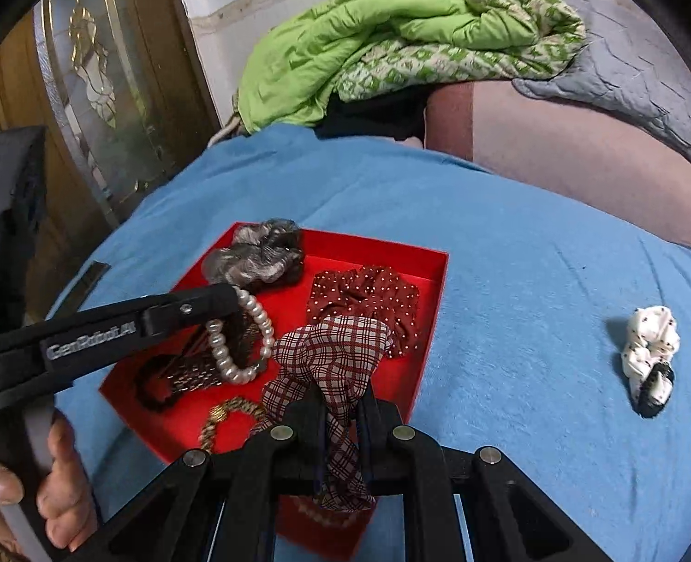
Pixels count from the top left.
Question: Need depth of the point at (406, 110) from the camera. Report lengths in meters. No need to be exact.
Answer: 0.51 meters

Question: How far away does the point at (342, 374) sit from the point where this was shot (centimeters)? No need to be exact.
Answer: 10 centimeters

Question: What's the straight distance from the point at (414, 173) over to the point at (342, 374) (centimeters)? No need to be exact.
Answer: 40 centimeters

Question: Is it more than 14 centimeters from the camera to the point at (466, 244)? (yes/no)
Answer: Yes

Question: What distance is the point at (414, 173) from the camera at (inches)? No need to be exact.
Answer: 17 inches

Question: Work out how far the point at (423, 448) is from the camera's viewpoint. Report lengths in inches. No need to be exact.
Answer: 3 inches

